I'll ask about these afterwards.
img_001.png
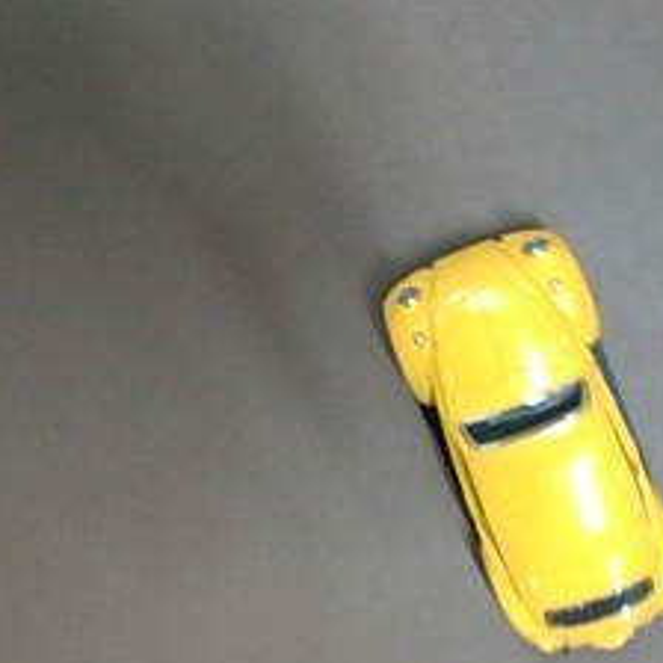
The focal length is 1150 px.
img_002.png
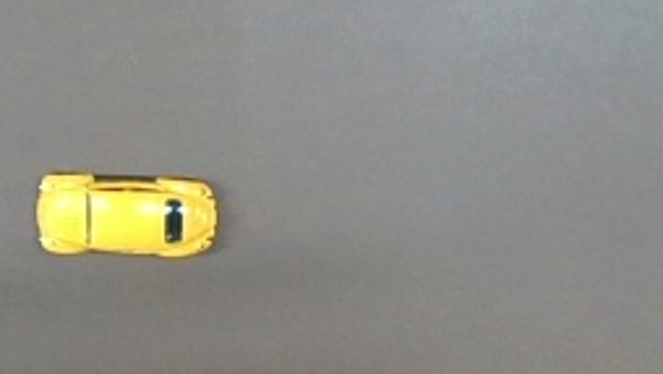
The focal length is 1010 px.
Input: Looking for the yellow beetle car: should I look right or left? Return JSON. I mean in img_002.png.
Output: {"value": "left"}
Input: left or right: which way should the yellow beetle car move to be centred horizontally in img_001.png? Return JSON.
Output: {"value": "left"}
